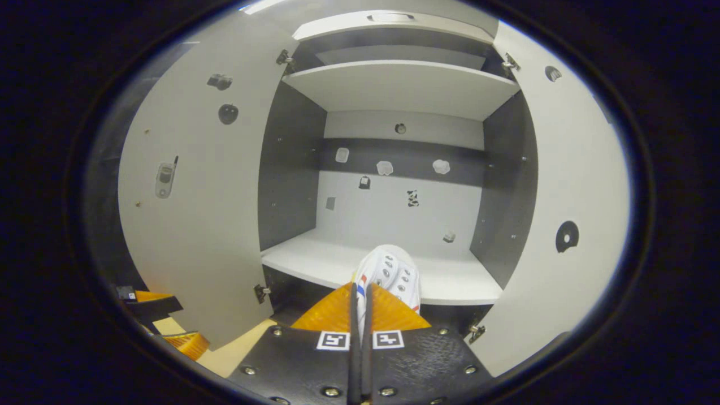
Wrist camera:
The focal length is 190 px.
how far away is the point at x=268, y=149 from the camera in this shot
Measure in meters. ~0.332 meters
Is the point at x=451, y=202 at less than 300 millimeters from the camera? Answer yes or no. No
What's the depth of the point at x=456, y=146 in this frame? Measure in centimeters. ~45.0 centimeters
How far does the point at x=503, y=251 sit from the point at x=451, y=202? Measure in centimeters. ~24.8 centimeters
